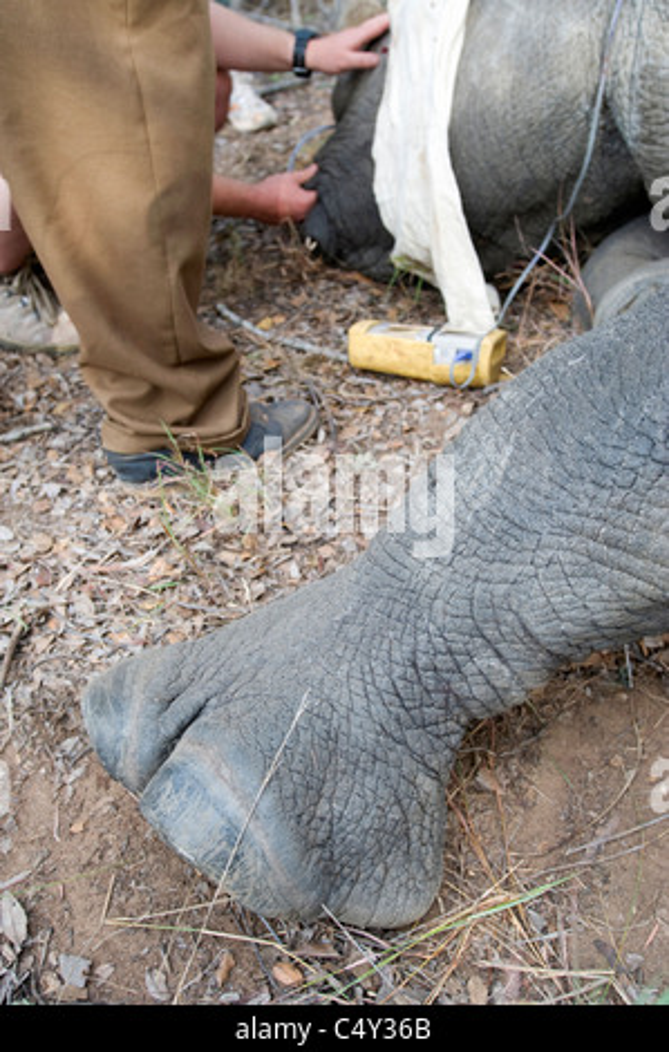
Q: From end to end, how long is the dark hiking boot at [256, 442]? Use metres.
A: approx. 0.279 metres
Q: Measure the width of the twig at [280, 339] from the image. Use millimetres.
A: approx. 7 millimetres
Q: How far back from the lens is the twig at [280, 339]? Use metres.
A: approx. 2.182 metres
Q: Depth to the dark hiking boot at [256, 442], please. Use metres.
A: approx. 1.935 metres
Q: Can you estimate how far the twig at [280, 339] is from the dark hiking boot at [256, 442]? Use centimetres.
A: approx. 30.1 centimetres
